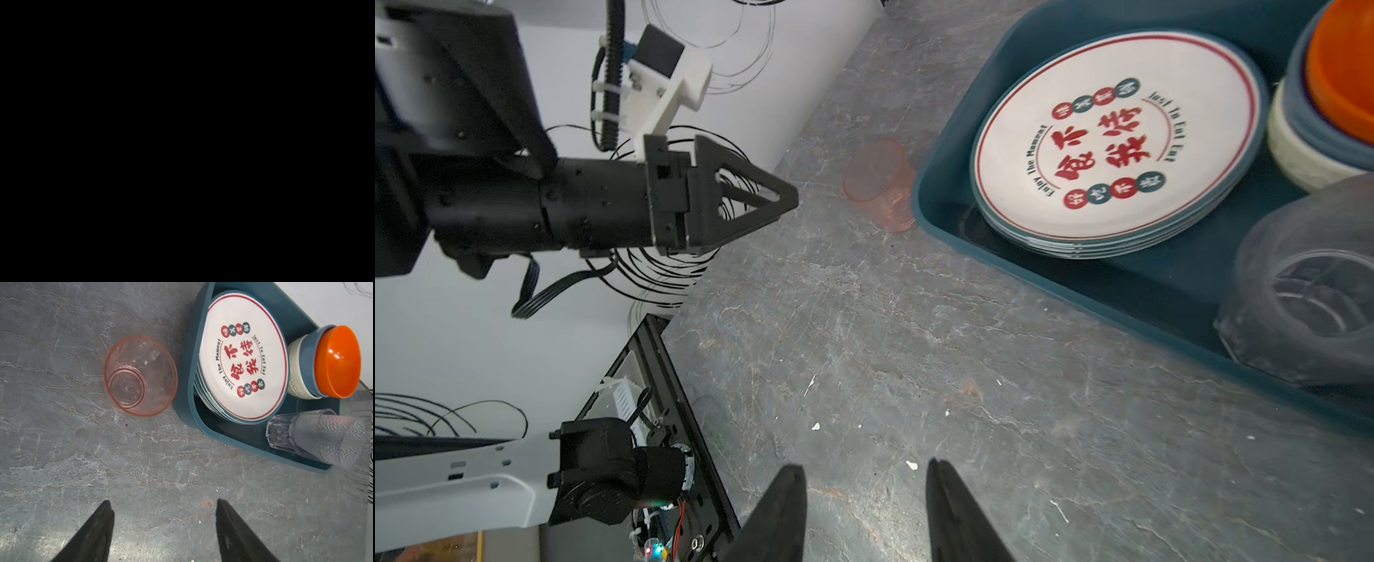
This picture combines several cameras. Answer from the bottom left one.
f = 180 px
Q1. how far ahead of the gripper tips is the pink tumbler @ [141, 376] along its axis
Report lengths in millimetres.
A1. 178mm

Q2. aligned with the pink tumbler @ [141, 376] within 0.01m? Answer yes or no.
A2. No

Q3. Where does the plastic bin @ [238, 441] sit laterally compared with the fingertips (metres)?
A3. Right: 0.093m

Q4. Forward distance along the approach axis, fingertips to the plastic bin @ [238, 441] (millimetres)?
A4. 119mm

